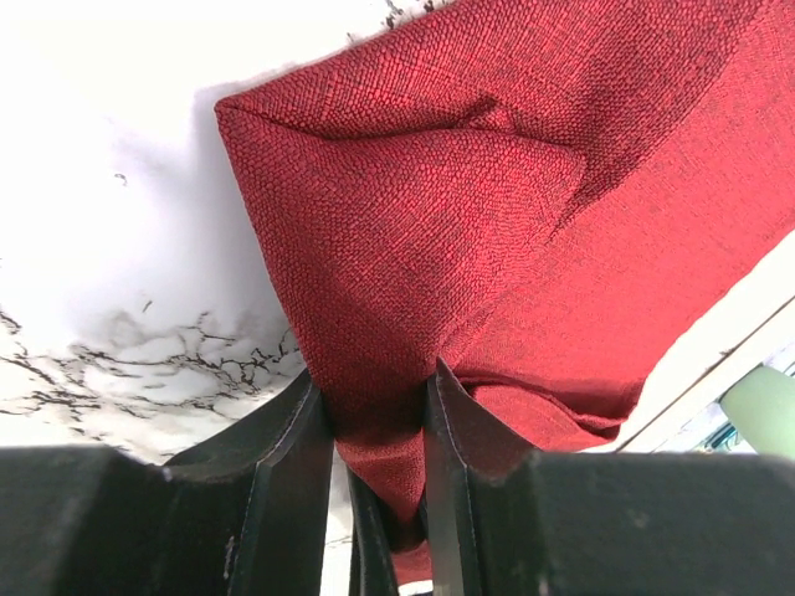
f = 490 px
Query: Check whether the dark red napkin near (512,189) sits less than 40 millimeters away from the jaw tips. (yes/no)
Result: no
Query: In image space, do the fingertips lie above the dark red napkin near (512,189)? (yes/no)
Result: no
